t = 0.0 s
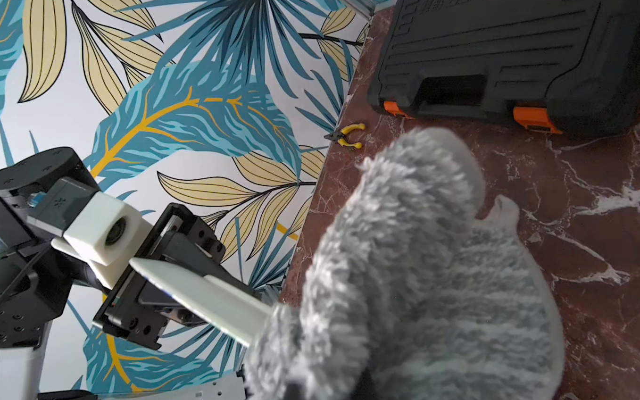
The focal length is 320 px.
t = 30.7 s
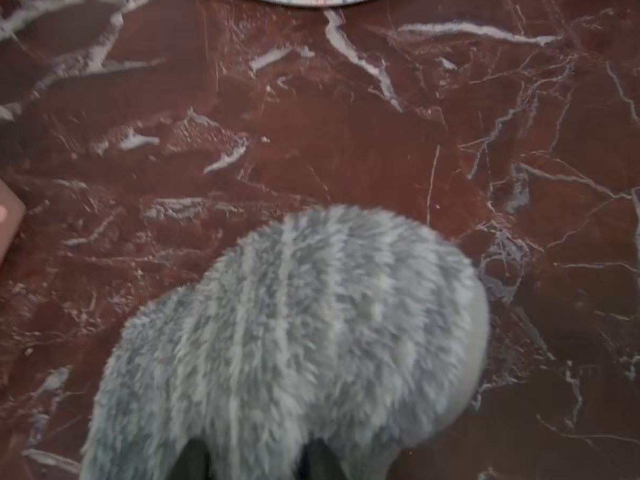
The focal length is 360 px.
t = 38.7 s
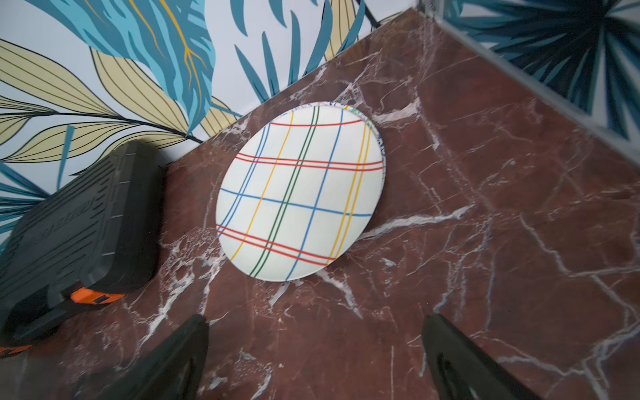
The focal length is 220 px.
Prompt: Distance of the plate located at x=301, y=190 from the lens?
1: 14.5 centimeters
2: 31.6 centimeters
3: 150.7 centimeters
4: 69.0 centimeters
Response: 2

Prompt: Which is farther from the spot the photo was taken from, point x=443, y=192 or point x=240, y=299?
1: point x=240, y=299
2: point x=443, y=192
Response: 1

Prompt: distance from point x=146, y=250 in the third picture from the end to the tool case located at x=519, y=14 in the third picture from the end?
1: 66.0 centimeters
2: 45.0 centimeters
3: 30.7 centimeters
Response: 2

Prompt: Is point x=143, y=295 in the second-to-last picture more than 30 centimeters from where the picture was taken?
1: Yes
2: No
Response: 2

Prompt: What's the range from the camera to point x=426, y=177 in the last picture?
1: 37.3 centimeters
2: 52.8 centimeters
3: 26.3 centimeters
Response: 3

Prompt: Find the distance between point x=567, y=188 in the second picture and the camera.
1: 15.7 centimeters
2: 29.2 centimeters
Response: 2

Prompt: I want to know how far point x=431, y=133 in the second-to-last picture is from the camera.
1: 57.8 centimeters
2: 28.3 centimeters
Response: 2

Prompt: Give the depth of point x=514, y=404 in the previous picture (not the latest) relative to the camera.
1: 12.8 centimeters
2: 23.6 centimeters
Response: 2

